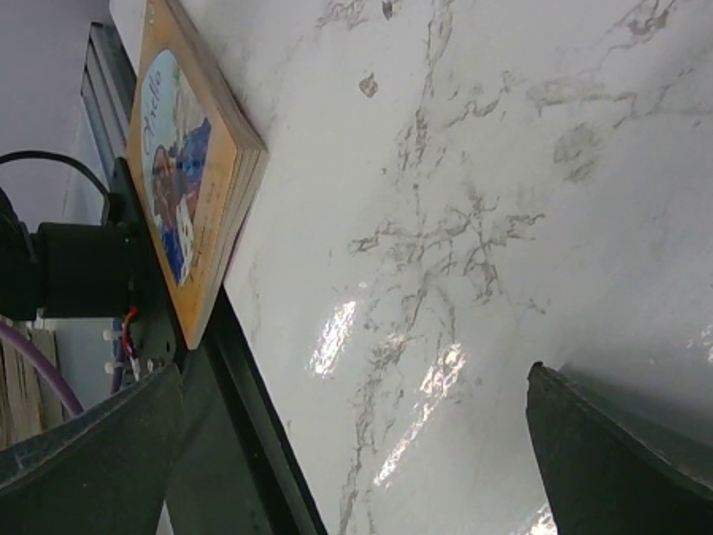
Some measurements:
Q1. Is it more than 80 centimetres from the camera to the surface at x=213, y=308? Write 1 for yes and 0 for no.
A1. 0

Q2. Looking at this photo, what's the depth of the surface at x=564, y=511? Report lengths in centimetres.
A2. Approx. 12.3 centimetres

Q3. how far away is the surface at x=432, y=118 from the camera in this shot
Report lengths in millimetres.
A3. Approx. 189 millimetres

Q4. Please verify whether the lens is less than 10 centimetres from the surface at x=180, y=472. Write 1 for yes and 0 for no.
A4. 0

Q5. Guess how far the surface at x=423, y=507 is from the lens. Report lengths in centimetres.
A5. Approx. 18.6 centimetres

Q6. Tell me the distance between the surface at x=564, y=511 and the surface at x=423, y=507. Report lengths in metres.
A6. Approx. 0.071 metres

